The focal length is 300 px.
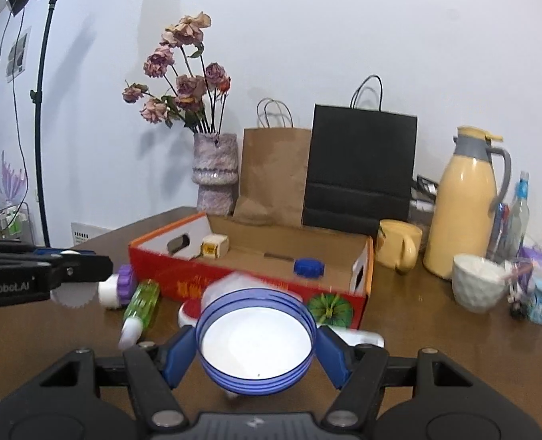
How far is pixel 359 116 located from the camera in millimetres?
656

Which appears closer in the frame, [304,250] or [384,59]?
[304,250]

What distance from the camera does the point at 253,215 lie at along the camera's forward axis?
827 mm

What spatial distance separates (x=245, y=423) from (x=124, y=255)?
0.563 meters

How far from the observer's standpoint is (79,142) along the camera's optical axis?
3.782ft

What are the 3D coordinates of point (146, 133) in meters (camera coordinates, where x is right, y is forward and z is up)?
(-0.452, 1.007, 0.332)

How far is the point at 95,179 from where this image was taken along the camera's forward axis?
1.157 m

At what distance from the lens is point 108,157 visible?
1.102m

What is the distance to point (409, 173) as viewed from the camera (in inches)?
24.83

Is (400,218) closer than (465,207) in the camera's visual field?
No

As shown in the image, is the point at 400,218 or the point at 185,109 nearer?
the point at 400,218

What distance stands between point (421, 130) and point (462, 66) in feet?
0.787

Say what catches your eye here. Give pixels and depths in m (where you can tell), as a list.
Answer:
- blue lid [255,342]: 0.140 m
- blurred white box [233,282]

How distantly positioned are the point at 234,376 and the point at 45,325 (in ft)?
1.095

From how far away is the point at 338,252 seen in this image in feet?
1.731

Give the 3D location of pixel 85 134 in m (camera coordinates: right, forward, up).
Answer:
(-0.828, 1.127, 0.421)

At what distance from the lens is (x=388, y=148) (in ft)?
2.103

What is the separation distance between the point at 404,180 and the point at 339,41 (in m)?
0.432
